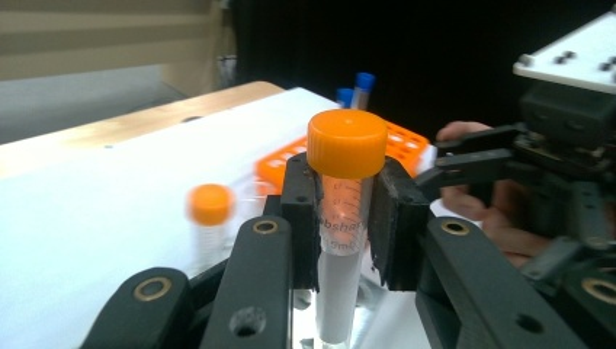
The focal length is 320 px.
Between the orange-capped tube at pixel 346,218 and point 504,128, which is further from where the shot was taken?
Point 504,128.
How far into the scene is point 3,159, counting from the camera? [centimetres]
36.1 centimetres.
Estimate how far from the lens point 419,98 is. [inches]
43.5 inches.
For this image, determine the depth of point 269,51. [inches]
56.4 inches.
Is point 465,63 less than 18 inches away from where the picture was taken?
No.
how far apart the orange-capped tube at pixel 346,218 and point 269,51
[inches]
57.7 inches.
